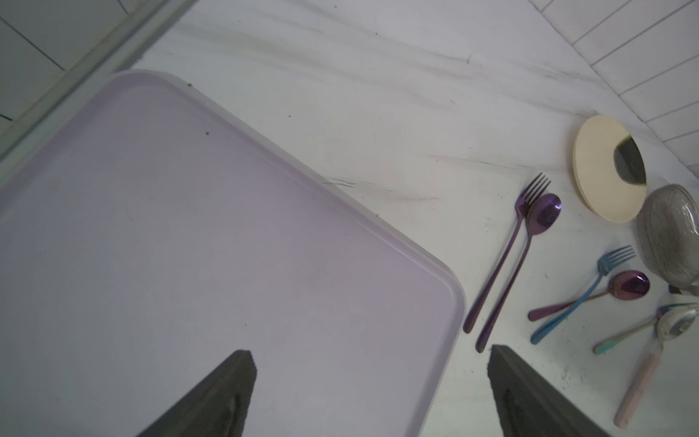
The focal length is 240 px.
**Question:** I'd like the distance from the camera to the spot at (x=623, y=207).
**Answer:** ~377 millimeters.

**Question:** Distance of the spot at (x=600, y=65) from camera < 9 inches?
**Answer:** No.

